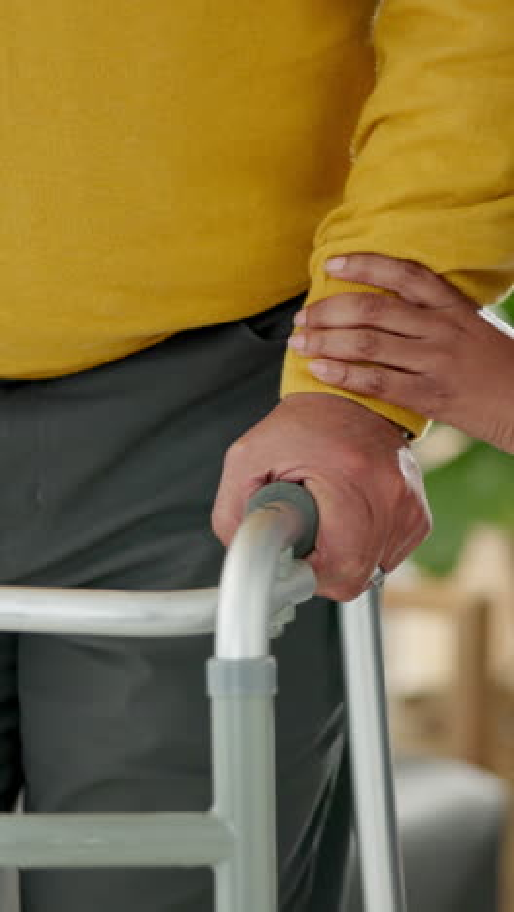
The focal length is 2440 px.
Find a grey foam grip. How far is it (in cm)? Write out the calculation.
Position in the image: (300, 503)
Endpoints: (269, 486), (314, 544)
Size in the image = √((314 - 269)² + (544 - 486)²) = 73 px
True size ≈ 3.6 cm
Depth = focal length · true size / size in the image = 2440 · 3.6 / 73 = 120.3 cm
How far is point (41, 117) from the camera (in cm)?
129.9
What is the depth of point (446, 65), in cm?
127.6
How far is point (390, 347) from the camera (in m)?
1.29
